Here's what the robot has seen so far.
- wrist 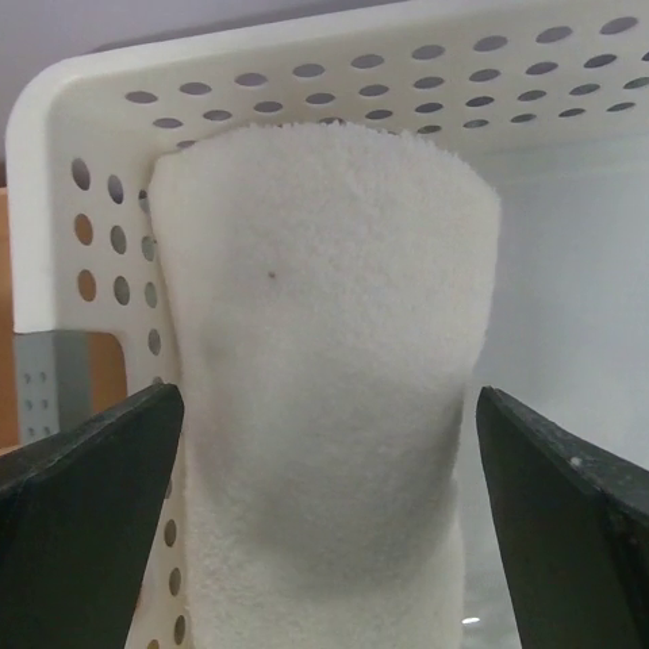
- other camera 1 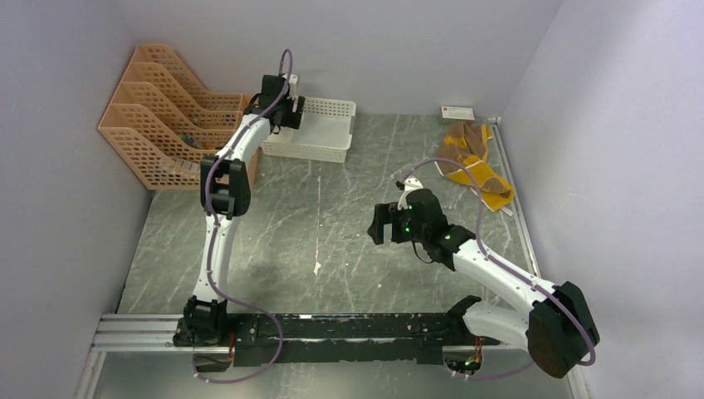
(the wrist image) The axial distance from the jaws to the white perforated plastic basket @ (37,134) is 42 millimeters.
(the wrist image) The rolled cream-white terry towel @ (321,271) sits 141 millimeters from the camera.
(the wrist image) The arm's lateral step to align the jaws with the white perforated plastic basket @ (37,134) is 70 millimeters left.
